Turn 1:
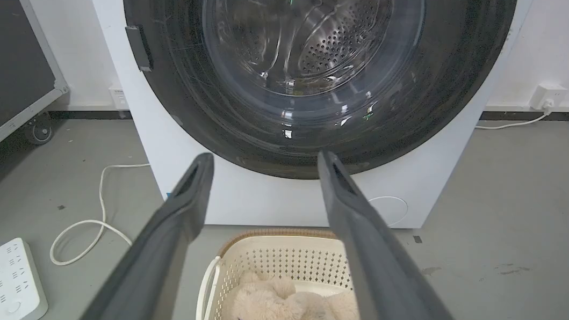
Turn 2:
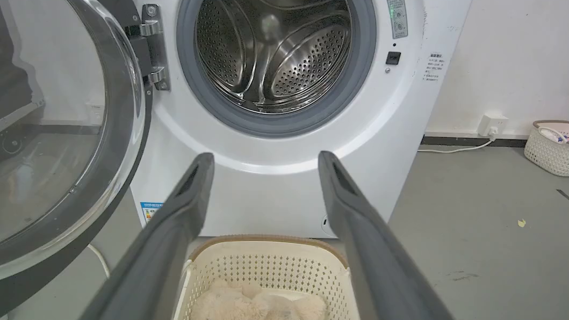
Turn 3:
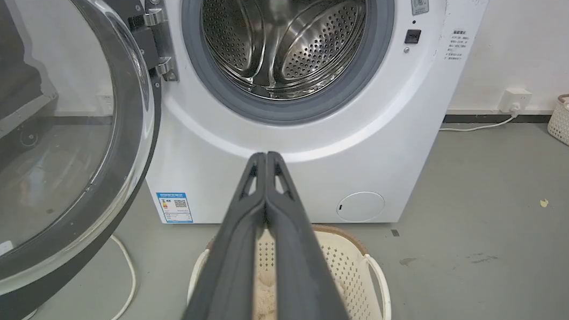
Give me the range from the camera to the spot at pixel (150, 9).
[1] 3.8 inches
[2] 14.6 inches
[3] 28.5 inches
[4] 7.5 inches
2
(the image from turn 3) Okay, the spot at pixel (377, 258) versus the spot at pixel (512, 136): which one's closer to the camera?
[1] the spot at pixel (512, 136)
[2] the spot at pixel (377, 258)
2
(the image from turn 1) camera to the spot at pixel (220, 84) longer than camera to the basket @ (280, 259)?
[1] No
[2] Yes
1
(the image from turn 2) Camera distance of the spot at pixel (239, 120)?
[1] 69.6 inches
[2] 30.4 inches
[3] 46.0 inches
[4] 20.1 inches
4
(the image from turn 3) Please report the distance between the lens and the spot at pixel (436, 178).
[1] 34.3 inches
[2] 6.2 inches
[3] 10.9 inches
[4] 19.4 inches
1
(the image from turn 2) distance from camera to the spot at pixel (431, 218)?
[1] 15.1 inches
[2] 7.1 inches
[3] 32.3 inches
3
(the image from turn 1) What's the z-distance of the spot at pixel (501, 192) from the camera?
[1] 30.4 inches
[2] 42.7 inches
1
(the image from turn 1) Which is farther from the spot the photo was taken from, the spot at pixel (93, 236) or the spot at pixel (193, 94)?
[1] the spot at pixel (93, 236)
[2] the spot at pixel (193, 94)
1
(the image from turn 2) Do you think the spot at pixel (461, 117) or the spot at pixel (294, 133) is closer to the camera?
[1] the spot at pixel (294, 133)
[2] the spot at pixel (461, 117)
1
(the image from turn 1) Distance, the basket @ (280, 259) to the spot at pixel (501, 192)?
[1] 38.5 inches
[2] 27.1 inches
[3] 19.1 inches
2
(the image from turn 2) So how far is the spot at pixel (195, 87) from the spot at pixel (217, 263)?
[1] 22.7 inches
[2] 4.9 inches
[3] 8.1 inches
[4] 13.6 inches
4
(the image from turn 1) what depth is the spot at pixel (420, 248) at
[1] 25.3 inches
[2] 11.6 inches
1
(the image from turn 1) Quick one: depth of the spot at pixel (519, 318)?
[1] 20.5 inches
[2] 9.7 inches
1
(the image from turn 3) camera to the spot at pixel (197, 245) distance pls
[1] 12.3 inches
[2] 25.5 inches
2
